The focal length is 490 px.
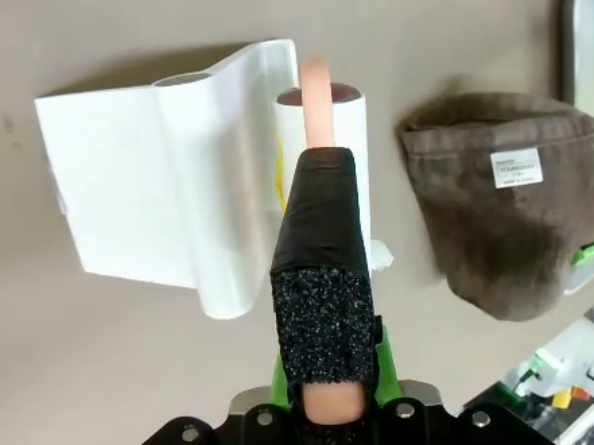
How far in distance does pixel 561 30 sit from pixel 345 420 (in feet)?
1.440

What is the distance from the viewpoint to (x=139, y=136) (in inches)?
8.05

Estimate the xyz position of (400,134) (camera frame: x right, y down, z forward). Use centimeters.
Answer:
(7.4, -6.2, 33.9)

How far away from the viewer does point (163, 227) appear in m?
0.223

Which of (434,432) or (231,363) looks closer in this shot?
(434,432)

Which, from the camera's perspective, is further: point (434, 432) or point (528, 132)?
point (528, 132)

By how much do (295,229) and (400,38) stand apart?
0.251 m

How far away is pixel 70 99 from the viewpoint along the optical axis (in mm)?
210

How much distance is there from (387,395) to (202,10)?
22.1cm

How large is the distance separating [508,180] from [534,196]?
0.020 m

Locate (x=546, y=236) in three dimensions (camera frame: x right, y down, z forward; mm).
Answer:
(165, 11, 295)

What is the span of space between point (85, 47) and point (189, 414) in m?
0.264

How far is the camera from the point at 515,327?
0.531 metres

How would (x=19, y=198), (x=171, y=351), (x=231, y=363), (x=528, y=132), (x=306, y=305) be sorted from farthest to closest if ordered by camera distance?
(x=231, y=363)
(x=171, y=351)
(x=528, y=132)
(x=19, y=198)
(x=306, y=305)

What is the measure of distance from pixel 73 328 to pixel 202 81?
18.8 centimetres

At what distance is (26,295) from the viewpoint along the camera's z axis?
25.5 cm

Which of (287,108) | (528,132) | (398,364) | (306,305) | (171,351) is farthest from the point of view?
(398,364)

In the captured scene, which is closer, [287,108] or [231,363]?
[287,108]

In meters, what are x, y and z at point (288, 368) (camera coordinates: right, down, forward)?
(-0.002, 0.031, 0.100)

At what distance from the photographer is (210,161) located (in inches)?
7.31

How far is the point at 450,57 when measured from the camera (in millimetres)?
340

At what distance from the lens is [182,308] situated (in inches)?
12.15

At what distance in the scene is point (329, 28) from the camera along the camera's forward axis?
0.942ft
